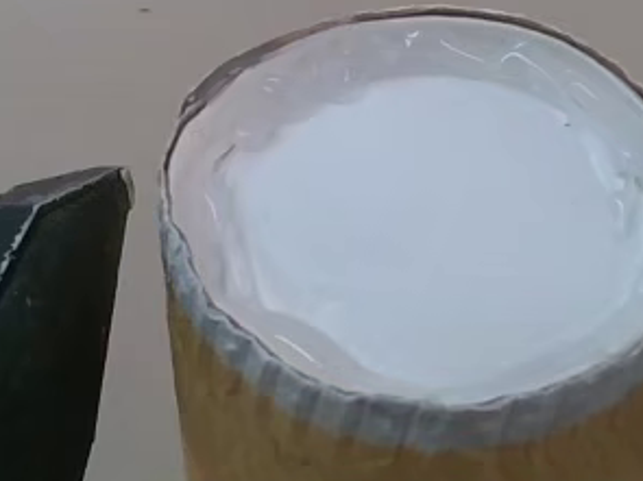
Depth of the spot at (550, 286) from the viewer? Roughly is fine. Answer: approximately 3 inches
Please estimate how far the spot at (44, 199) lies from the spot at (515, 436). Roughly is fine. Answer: approximately 2 inches
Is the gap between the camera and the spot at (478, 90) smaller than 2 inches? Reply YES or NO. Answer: NO
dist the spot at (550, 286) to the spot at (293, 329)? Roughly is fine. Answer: approximately 1 inch
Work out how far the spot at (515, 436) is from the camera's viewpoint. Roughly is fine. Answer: approximately 3 inches
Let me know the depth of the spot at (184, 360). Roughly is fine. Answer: approximately 3 inches
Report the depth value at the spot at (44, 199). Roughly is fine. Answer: approximately 3 inches
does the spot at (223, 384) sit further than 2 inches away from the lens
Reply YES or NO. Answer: YES
